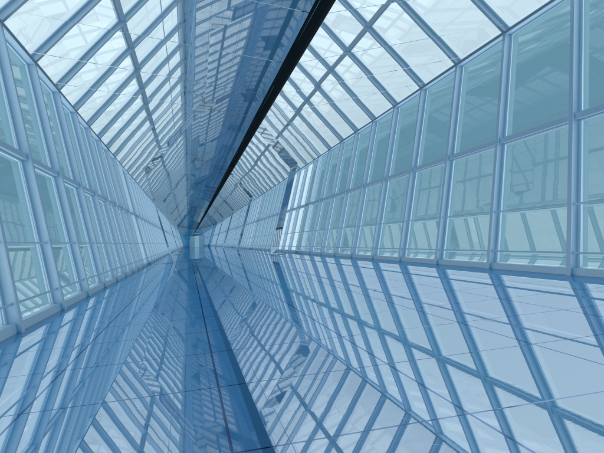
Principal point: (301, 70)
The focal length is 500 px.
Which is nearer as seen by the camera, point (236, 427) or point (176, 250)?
point (236, 427)

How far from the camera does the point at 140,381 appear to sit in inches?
120

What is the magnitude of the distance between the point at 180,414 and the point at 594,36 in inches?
2174

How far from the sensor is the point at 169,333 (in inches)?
182

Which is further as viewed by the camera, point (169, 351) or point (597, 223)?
point (597, 223)

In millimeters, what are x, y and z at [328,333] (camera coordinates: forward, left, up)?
(4075, -219, -2143)

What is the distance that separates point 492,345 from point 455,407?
123cm

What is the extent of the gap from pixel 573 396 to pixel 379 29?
238 inches

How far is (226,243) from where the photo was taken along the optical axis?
59227 millimetres

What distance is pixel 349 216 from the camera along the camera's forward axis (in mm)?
32920

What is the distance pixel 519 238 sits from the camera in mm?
37612

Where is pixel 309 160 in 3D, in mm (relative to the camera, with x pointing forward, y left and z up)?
(25494, -376, -4587)

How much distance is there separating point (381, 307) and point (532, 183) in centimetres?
3989

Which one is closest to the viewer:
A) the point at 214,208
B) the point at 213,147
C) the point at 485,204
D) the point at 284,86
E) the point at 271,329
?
the point at 271,329

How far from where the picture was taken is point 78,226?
1925 centimetres

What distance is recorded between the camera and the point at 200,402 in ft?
8.38

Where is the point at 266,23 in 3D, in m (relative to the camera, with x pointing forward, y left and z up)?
(7.06, 0.50, 0.67)

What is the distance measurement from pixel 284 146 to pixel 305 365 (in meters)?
15.1

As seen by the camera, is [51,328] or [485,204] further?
[485,204]

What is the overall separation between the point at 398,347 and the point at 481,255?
116ft

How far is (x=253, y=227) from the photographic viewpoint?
42196 mm

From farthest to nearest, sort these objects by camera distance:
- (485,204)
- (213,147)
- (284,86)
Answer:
1. (485,204)
2. (213,147)
3. (284,86)

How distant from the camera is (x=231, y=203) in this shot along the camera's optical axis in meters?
45.6
